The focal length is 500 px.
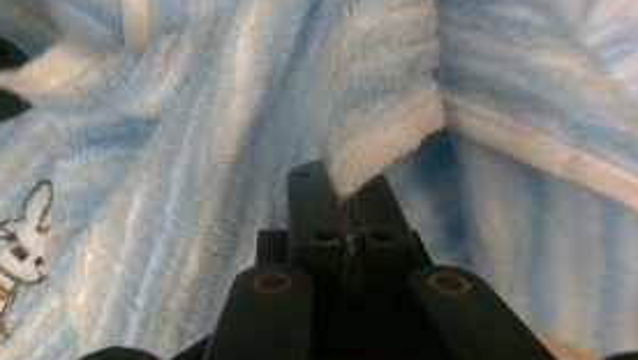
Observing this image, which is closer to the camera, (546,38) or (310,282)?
(310,282)

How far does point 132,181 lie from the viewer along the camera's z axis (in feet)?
0.422

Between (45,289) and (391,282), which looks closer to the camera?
(391,282)

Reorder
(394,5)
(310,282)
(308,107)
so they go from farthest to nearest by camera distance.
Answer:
(308,107)
(394,5)
(310,282)

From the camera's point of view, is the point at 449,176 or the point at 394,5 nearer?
the point at 394,5

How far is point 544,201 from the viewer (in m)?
0.142

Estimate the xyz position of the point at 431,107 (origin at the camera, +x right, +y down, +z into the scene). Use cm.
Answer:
(2.4, -1.6, 11.2)

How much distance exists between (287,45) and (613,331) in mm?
119

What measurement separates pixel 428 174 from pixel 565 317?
0.181 ft

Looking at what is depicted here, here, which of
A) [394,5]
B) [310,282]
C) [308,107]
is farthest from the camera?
[308,107]

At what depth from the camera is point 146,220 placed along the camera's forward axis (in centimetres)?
12.5

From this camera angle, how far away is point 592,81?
0.138m

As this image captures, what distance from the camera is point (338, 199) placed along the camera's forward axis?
96 mm

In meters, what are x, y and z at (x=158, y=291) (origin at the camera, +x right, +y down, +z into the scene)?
(-0.040, 0.028, 0.123)

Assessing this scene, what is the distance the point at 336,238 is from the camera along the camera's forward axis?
0.263 feet

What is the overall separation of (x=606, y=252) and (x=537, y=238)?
1.8 cm

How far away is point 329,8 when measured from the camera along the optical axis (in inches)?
5.07

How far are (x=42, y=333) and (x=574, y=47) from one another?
0.169m

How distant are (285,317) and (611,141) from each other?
0.360ft

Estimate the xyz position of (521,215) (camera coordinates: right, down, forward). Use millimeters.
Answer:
(55, 10, 143)

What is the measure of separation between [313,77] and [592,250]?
0.294 feet

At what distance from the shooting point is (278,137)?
0.439 feet

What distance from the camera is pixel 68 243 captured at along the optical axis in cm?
13.1
